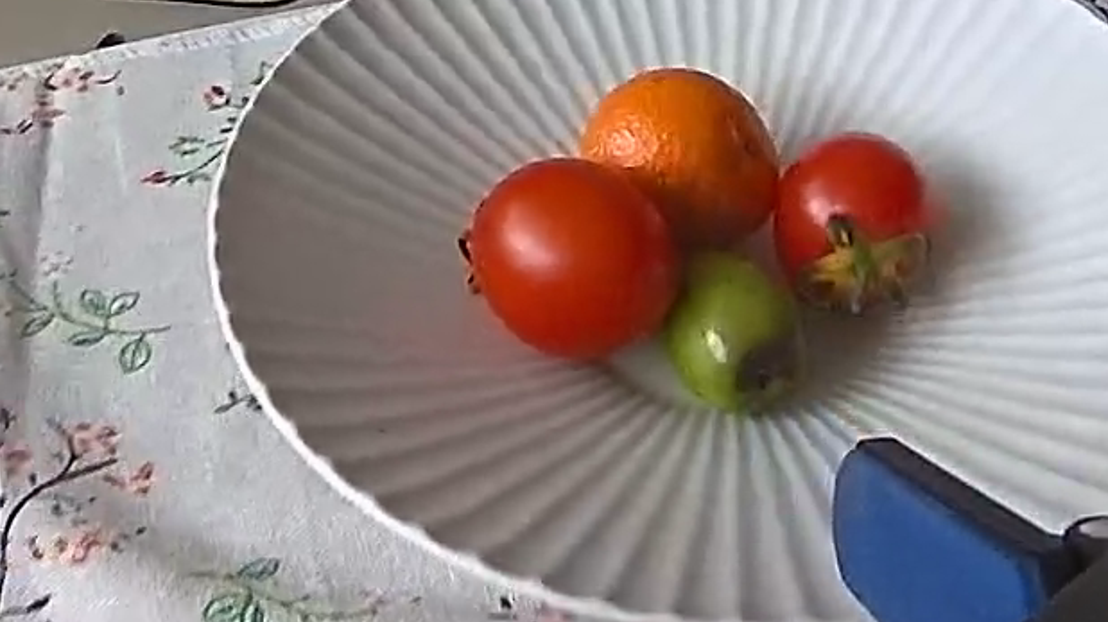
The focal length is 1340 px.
which one's actually smaller, the large tomato at pixel x=574, y=259 or the green fruit at pixel x=735, y=336?
the green fruit

which direction does the large tomato at pixel x=574, y=259 need to be dragged to reach the smaller tomato at pixel x=852, y=210, right or left?
right

What horizontal direction, left or right, takes the white ribbed plate at pixel x=995, y=129 to the large tomato at pixel x=574, y=259 in this picture?
left

The green fruit at pixel x=735, y=336 is where the white ribbed plate at pixel x=995, y=129 has to end up. Which way does it move, left or right?
left

